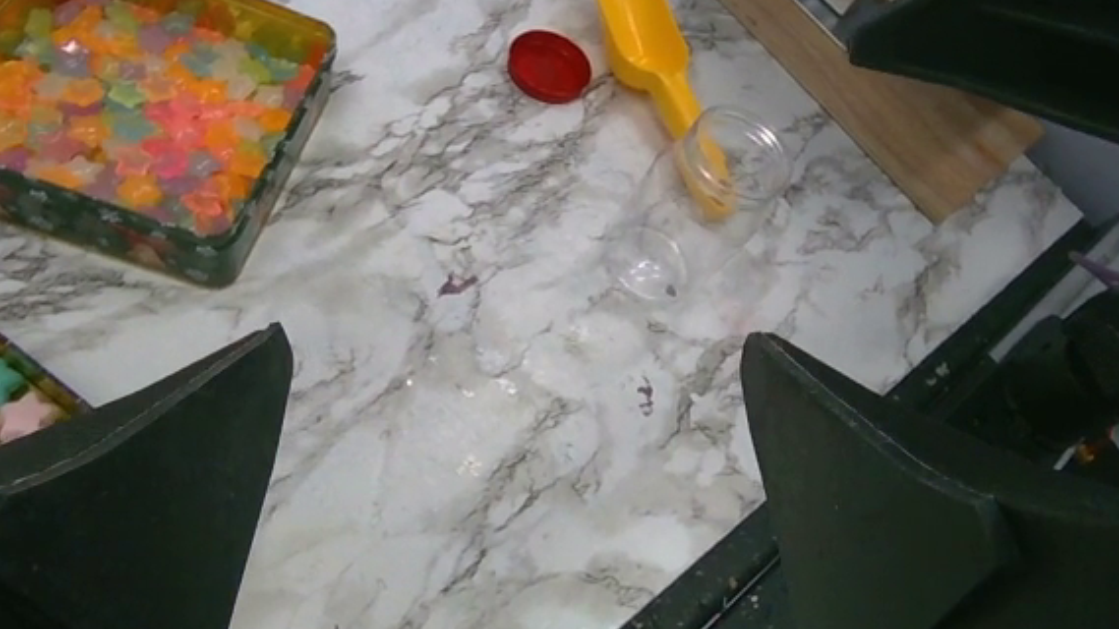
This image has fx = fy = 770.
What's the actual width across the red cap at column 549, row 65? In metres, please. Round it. Around 0.06 metres across.
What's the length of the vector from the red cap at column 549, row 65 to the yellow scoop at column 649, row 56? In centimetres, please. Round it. Roughly 8 centimetres in a straight line.
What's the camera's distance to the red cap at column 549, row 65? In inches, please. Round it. Roughly 23 inches.
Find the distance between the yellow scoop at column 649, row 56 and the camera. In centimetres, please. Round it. Looks like 58 centimetres.
